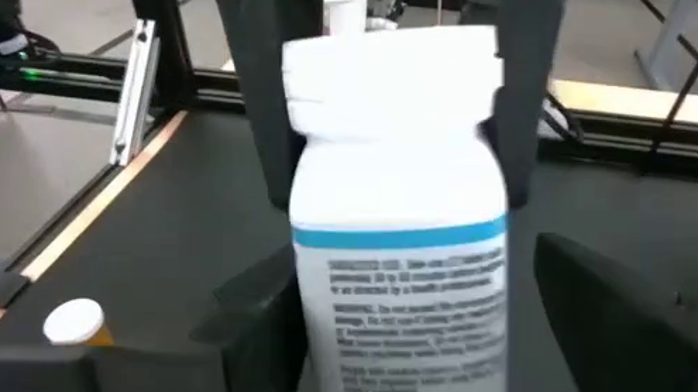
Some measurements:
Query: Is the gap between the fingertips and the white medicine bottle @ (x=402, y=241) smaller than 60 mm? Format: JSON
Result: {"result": true}
